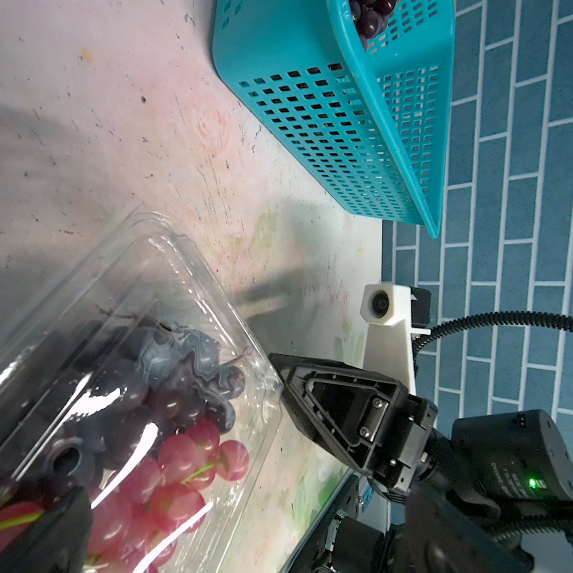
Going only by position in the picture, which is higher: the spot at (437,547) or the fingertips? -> The fingertips.
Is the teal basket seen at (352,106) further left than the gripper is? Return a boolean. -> False
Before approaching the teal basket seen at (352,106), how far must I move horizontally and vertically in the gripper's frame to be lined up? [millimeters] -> Right: 67 millimeters, up: 103 millimeters.
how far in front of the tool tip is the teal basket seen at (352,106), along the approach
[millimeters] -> 176 millimeters.
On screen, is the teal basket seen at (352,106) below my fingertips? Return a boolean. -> False.
